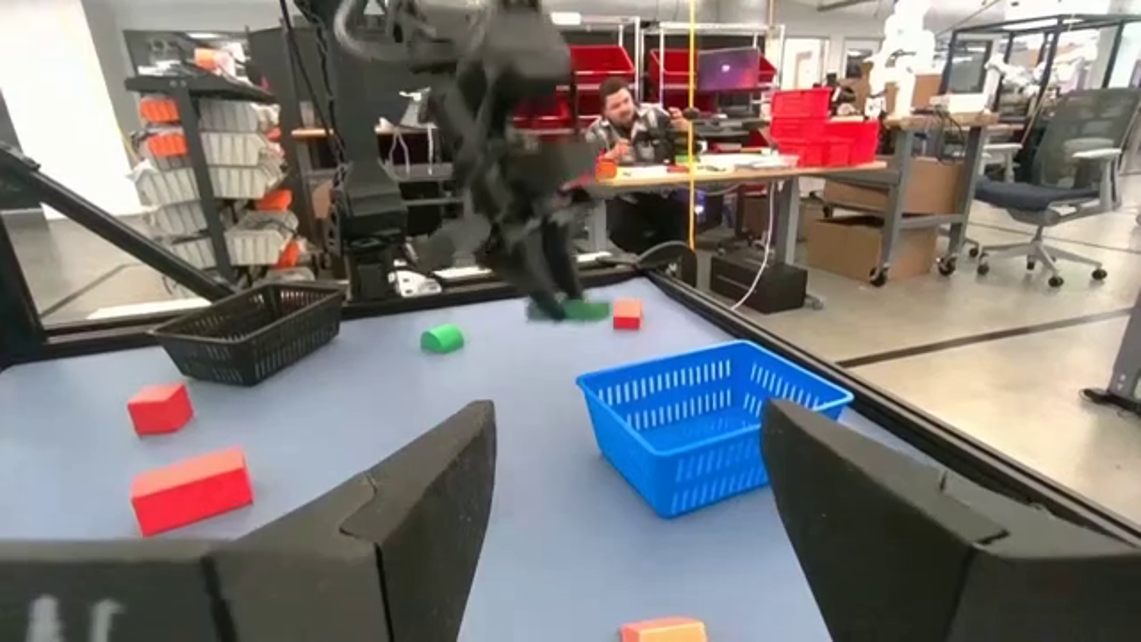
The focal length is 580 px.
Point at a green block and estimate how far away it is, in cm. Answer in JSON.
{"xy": [441, 339], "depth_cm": 58.9}
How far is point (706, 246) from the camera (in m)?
3.865
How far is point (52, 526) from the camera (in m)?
0.348
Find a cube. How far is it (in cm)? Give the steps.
Pixel: (197, 489)
Opposite edges: (182, 460), (199, 519)
Size in the image = √((199 − 182)² + (519 − 460)²) = 61 px
True size ≈ 3.8 cm
Distance from the camera = focal length × true size / size in the image = 580 × 3.8 / 61 = 36.1 cm
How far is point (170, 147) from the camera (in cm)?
228.5
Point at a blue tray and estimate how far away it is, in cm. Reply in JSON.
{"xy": [674, 403], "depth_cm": 43.5}
